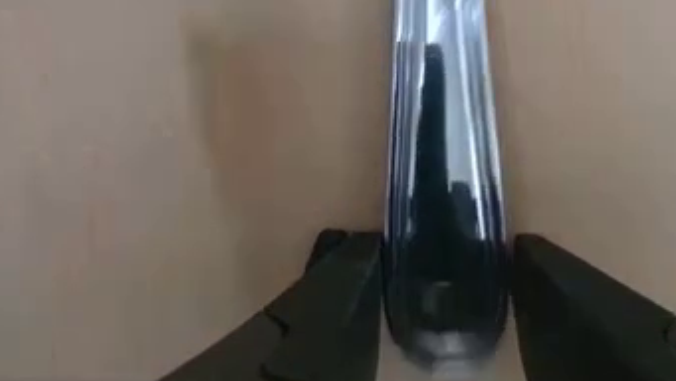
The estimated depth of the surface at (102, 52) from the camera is 10.1 cm.
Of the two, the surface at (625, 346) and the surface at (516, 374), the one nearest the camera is the surface at (625, 346).
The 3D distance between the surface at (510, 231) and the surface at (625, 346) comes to 3.8 cm.
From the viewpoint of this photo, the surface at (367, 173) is 10.4 cm away.
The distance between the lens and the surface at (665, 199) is 10.5 cm.
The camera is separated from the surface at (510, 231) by 10.4 cm.
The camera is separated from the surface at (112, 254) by 10.6 cm.
